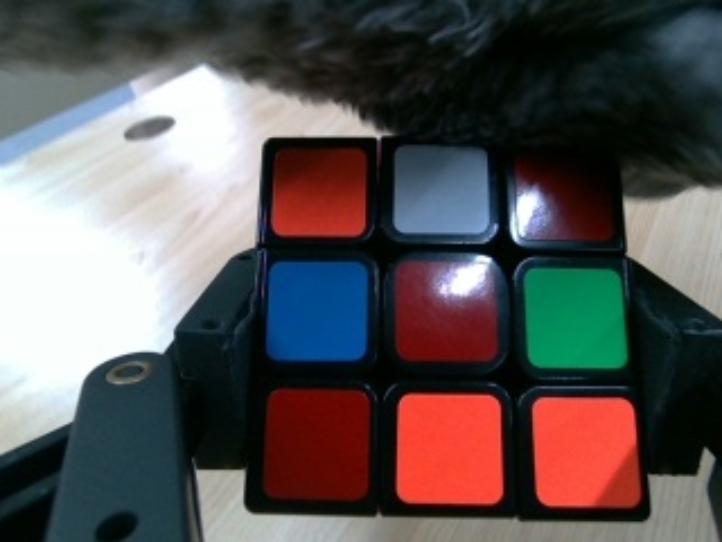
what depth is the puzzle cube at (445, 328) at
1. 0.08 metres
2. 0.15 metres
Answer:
1. 0.08 metres
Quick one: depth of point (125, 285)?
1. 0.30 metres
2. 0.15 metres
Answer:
1. 0.30 metres
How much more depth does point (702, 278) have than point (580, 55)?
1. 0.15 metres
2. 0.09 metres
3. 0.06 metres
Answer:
1. 0.15 metres
